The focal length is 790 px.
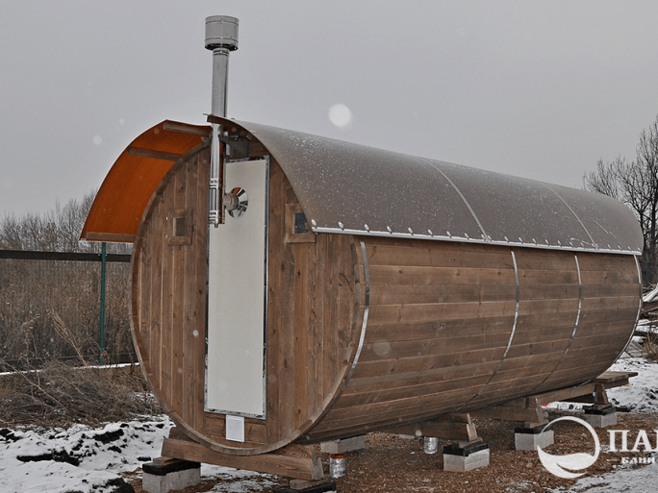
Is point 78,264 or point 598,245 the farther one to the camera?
point 78,264

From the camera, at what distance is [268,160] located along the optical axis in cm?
592

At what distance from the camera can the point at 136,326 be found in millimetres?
6846

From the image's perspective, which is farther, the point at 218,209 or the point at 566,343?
the point at 566,343

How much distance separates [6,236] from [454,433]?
23.3 metres

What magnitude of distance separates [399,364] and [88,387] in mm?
4680

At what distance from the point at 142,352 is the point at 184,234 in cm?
111

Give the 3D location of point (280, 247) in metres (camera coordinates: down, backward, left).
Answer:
(0.01, -5.86, 0.36)

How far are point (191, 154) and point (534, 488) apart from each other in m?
4.01

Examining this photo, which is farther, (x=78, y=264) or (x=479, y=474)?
(x=78, y=264)

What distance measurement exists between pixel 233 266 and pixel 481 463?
120 inches

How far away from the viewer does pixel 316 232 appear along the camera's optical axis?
514cm

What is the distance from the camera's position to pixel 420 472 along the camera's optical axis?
7.19 meters

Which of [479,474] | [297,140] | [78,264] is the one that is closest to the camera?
[297,140]

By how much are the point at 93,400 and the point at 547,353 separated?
5005mm

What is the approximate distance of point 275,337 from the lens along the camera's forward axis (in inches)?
230

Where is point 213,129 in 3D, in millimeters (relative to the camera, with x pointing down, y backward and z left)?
(-876, -5925, 864)

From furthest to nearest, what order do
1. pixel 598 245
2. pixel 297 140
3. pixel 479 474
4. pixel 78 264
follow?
pixel 78 264, pixel 598 245, pixel 479 474, pixel 297 140

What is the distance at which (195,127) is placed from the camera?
6113 mm

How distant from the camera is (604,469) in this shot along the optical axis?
287 inches

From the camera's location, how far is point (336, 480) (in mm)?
6899

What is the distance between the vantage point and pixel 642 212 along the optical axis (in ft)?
101

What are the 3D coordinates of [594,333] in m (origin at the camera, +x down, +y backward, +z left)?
(0.97, -8.73, -2.95)
